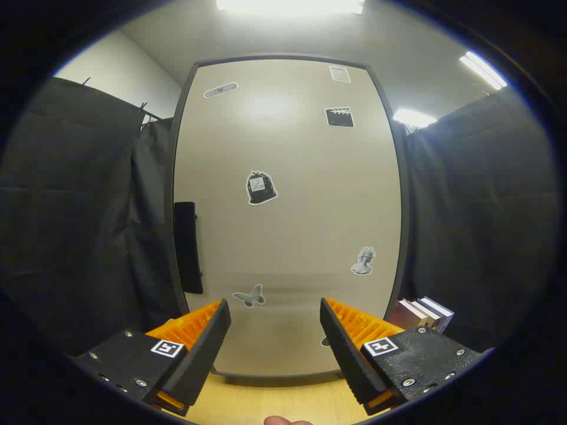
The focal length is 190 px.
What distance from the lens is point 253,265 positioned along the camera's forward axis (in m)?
0.255

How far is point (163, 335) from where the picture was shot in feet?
0.231

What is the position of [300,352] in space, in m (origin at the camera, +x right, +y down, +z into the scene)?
(0.034, 0.288, 0.259)

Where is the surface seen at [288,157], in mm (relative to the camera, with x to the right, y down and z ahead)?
(7, -86, 254)

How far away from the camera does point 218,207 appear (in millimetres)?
252

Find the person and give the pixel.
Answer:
(284, 424)

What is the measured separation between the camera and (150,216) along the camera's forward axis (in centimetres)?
89.0

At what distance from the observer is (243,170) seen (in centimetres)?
25.3

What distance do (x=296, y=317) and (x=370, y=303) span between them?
0.403ft

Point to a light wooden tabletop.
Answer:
(273, 398)

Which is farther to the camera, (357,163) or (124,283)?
(124,283)

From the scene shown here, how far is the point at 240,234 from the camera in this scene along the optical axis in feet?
0.832

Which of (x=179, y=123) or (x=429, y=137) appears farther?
(x=429, y=137)

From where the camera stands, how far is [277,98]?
254mm

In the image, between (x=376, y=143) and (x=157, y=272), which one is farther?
(x=157, y=272)

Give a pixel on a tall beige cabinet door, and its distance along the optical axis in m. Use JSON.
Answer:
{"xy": [297, 218], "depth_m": 0.255}

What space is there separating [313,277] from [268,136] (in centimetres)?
23.7

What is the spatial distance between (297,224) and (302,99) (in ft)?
0.729

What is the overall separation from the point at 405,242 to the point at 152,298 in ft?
3.972

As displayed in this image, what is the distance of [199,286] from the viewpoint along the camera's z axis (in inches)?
9.65
